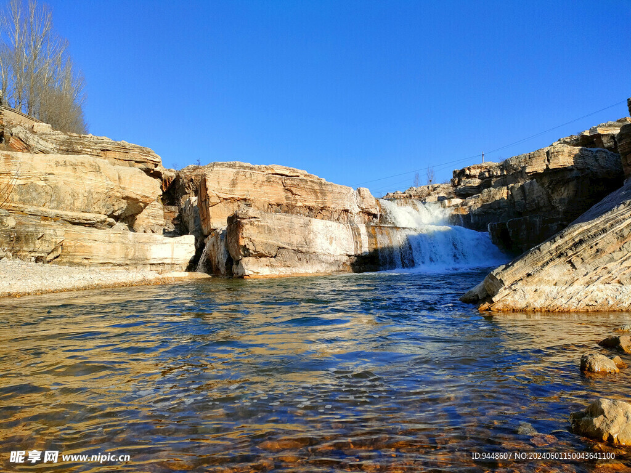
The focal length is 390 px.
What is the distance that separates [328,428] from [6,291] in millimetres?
9953

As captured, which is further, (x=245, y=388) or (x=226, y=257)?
(x=226, y=257)

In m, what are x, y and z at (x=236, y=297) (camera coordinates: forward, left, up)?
(8.59, 1.74, -1.36)

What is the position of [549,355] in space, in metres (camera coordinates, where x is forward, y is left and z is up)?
(3.33, -2.01, -1.02)

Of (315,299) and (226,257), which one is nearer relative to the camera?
(315,299)

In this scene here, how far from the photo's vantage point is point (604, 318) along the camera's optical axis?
488 cm

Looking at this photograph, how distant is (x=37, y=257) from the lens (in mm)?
11570

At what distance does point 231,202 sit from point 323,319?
1256cm

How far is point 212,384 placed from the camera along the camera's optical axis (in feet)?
9.26

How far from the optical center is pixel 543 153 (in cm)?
1811

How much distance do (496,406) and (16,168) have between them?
14.8 meters

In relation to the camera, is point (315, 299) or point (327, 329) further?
point (315, 299)

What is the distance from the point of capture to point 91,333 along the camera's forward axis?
4.73 metres

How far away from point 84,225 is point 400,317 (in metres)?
12.3

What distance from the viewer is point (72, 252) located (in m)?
12.3

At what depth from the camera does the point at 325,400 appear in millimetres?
2475

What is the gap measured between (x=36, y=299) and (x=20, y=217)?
15.3 feet

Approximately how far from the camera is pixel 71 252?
40.4ft

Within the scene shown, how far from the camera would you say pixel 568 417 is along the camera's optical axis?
2104 millimetres

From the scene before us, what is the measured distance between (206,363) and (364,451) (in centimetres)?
200

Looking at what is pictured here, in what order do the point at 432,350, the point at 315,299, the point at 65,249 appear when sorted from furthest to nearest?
the point at 65,249, the point at 315,299, the point at 432,350

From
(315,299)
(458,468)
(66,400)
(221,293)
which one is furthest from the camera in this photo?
(221,293)

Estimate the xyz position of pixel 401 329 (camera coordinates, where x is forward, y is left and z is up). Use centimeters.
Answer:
(474, -105, -113)
